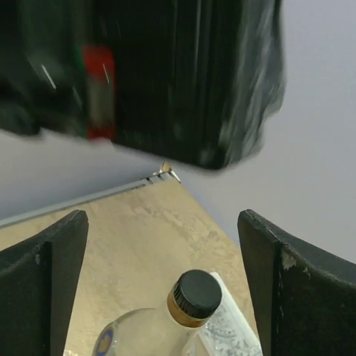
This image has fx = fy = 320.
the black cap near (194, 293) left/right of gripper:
right
